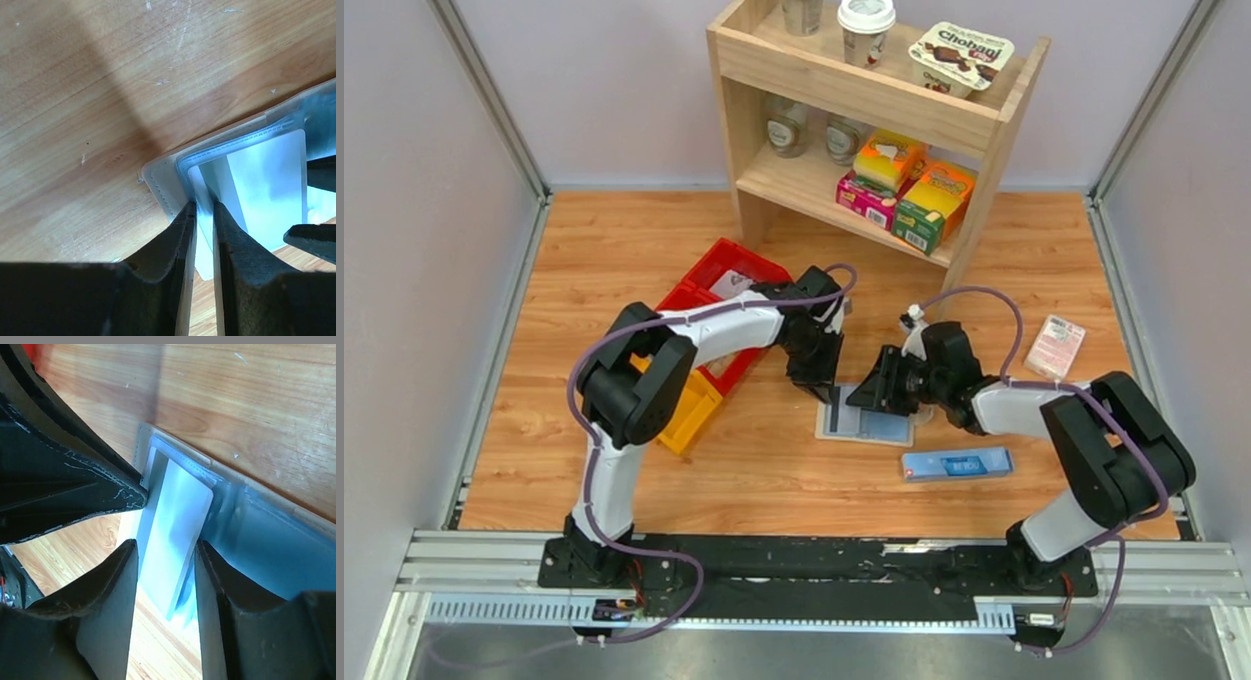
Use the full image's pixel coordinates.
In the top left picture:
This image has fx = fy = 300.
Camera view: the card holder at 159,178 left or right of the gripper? left
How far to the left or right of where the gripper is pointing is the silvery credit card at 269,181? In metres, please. 0.032 metres to the right
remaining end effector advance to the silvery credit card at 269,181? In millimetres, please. roughly 9 millimetres
